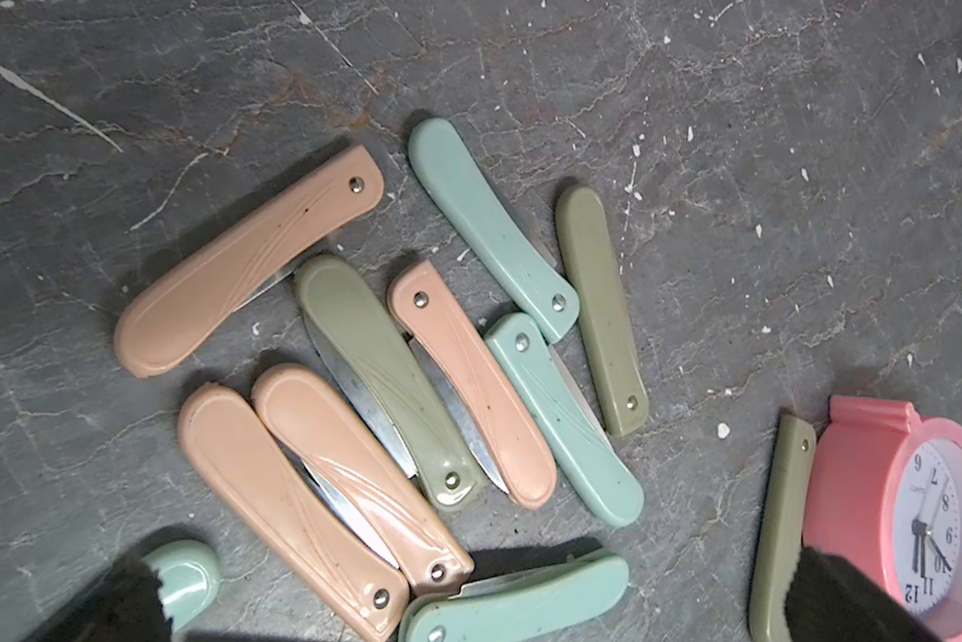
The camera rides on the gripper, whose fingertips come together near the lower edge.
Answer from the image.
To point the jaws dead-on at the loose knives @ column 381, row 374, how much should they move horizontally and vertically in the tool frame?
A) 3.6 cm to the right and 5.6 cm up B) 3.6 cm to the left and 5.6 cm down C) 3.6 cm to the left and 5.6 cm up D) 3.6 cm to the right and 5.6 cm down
B
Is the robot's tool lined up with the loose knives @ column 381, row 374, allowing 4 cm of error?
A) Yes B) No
B
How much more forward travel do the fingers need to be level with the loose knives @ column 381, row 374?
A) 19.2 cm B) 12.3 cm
B
